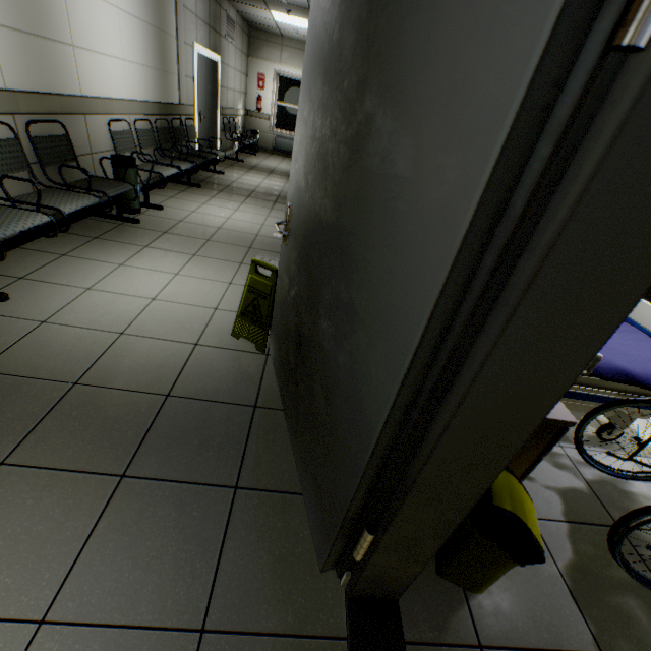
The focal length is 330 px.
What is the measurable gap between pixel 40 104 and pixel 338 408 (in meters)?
4.02

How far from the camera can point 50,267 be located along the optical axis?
277 cm

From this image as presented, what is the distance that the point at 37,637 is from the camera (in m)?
1.01

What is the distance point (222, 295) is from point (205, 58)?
682 centimetres

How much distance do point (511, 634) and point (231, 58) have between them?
11517mm

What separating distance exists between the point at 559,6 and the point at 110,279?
126 inches

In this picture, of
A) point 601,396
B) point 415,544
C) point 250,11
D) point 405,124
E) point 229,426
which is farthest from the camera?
point 250,11

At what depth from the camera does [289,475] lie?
5.28ft

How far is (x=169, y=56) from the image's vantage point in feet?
17.5

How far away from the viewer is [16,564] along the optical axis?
44.9 inches

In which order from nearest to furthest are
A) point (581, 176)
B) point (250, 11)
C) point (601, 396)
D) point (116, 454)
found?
point (581, 176), point (116, 454), point (601, 396), point (250, 11)

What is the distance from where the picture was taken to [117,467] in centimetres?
148

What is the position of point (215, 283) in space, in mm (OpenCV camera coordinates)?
(-1044, -399, 3078)

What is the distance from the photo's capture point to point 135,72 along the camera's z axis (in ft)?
14.7

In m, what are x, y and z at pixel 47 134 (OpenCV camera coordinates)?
(-2.73, -1.87, 3.19)

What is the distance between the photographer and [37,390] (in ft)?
5.72

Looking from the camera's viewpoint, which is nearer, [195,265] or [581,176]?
[581,176]

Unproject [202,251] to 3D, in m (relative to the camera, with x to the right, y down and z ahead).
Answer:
(-1.36, -0.82, 3.62)

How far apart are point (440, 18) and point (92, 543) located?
1.88 m

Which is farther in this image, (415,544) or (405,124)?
(415,544)

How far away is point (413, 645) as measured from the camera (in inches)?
45.8

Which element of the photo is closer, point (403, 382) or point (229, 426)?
point (403, 382)

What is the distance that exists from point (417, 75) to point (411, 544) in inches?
49.0
